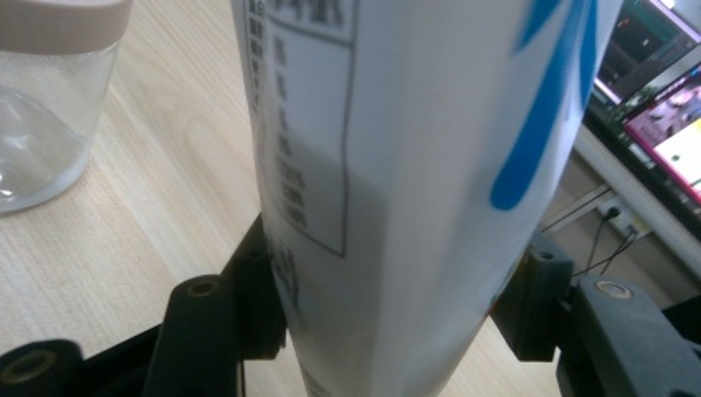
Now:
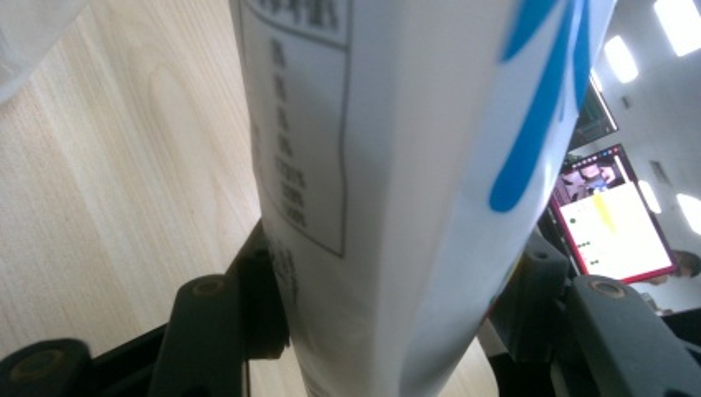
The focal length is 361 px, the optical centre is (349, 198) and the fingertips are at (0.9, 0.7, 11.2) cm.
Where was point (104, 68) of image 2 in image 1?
[147, 134]
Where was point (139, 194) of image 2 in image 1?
[194, 227]
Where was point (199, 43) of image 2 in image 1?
[221, 92]
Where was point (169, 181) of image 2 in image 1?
[217, 212]
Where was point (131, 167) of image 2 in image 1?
[182, 207]
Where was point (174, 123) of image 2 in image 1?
[212, 163]
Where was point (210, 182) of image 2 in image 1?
[254, 205]
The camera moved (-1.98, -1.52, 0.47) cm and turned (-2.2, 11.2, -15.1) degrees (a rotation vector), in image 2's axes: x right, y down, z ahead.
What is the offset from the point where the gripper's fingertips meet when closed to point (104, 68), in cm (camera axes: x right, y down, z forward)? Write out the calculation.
Match in image 1: (147, 134)
Lens distortion: small
With the camera's turn undone = (147, 134) rotated by (2.2, -11.2, 15.1) degrees = (70, 41)
Parallax in x = 70 - 104 = -34 px
Pixels from centre = 70 - 349 = -279 px
Depth = (focal length · move right - pixels from centre · move ahead) / parallax = (361 · (-1.98) - (-279) · 0.47) / (-34) = (-714.78 - (-131.13)) / (-34) = -583.65 / (-34) = 17.2 cm
Right of the camera ≈ -11.8 cm
Down from the camera ≈ -6.3 cm
From the fingertips = (right, down, depth) - fingertips = (-11.8, -6.3, 17.2) - (0.9, 0.7, 11.2) = (-12.7, -7.0, 6.0) cm
Between the fingers? no
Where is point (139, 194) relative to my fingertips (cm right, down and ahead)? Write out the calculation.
Match in image 1: (194, 227)
Lens distortion: small
With the camera's turn undone = (194, 227) rotated by (2.2, -11.2, 15.1) degrees = (102, 160)
Parallax in x = 102 - 139 = -37 px
Pixels from centre = 102 - 349 = -247 px
Depth = (focal length · move right - pixels from centre · move ahead) / parallax = (361 · (-1.98) - (-247) · 0.47) / (-37) = (-714.78 - (-116.09)) / (-37) = -598.69 / (-37) = 16.2 cm
Right of the camera = (x - centre x) · depth / focal length = (139 - 349) · 16.2 / 361 = -9.4 cm
Down from the camera = (y - centre y) · depth / focal length = (194 - 198) · 16.2 / 361 = -0.2 cm
From the fingertips = (right, down, depth) - fingertips = (-9.4, -0.2, 16.2) - (0.9, 0.7, 11.2) = (-10.3, -0.9, 5.0) cm
Between the fingers? no
